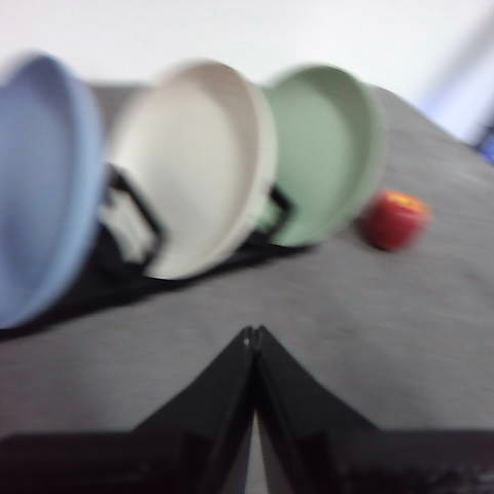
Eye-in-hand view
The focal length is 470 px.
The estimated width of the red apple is 7 centimeters.
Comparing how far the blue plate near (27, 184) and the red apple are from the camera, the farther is the red apple.
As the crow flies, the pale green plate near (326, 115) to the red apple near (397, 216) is 15 centimeters.
